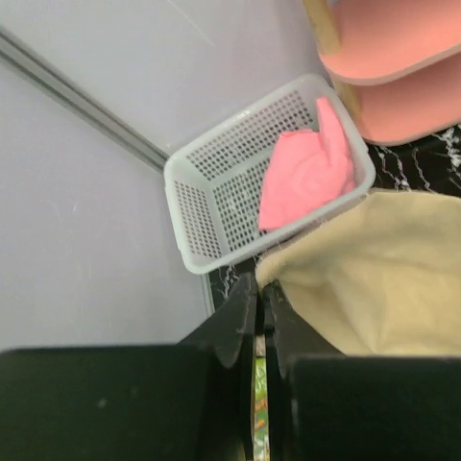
Input: Say which is more distant from the camera: the basket or the pink cloth.
Output: the basket
Input: Give your best guess for how wide the basket is.
Output: 35.5 centimeters
